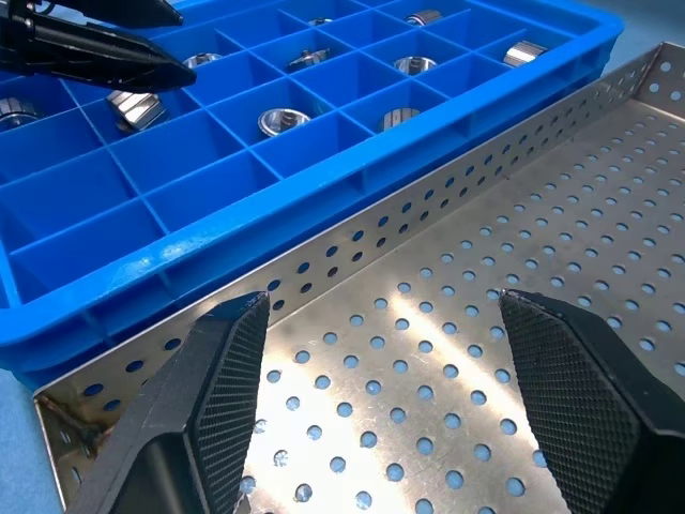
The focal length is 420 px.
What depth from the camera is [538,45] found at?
302mm

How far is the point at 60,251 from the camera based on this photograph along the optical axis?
0.599 ft

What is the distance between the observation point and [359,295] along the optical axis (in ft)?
0.700

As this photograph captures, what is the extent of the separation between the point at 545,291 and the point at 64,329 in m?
0.211

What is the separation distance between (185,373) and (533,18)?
1.157 feet

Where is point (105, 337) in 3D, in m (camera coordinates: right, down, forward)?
(-0.081, 0.030, 0.150)

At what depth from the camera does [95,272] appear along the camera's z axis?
146 millimetres

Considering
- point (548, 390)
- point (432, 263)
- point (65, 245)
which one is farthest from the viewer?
point (432, 263)

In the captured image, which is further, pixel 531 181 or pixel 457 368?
pixel 531 181

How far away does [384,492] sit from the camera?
0.513 feet

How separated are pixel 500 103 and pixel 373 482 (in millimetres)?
204

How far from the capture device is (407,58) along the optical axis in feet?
0.998

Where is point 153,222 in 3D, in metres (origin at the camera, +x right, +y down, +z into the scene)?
(-0.085, -0.015, 0.201)

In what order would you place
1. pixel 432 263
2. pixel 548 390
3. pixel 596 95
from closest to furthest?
pixel 548 390 → pixel 432 263 → pixel 596 95

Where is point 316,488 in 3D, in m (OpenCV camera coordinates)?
(-0.006, 0.088, 0.157)

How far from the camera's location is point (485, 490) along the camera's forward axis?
0.155m

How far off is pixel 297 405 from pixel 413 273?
3.53 inches

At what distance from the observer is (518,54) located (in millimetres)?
302

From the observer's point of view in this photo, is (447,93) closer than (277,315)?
No

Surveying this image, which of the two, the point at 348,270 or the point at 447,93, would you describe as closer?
the point at 348,270

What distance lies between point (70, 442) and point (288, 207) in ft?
0.374

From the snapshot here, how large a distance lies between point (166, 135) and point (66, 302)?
129 mm

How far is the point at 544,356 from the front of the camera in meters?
0.082
